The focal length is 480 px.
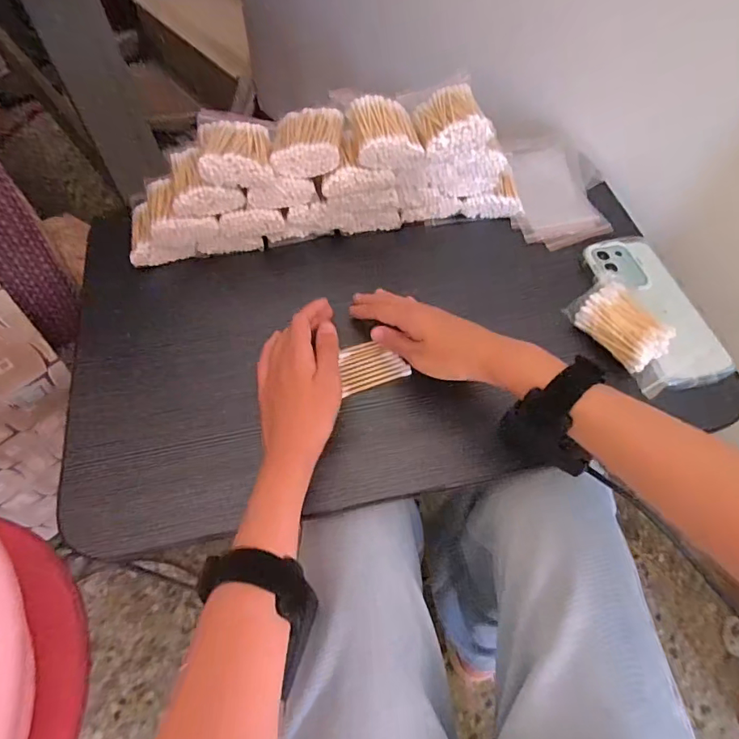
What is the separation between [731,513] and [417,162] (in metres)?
0.36

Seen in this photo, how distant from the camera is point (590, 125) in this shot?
0.63 metres

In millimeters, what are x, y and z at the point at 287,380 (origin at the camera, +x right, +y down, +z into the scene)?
(-63, 8, 375)

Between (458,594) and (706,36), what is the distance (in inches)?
27.41

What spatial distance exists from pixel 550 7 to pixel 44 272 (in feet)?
2.23

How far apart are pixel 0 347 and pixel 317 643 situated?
1.358 ft

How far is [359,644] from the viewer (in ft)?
1.15

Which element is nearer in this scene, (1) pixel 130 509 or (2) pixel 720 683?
(1) pixel 130 509

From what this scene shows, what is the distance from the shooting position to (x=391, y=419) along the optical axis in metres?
0.41

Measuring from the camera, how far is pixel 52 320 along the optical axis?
0.50 meters

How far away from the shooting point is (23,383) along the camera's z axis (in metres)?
0.52

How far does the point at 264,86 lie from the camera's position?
1101 millimetres

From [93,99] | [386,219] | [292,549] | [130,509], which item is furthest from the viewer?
[93,99]

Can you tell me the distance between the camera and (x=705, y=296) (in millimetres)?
595

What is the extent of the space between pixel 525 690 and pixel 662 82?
24.67 inches

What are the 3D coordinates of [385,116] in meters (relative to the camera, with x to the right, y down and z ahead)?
(0.015, -0.234, 0.447)

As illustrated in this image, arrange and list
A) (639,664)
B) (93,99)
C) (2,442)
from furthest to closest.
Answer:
(93,99)
(2,442)
(639,664)

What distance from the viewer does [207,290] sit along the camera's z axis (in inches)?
20.55

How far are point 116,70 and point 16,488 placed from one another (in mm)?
758

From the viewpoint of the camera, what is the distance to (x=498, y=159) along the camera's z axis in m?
0.47

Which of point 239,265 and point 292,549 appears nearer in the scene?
point 292,549

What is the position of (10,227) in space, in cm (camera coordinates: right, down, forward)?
(-31.7, -12.5, 42.8)

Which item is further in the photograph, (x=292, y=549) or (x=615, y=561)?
(x=615, y=561)
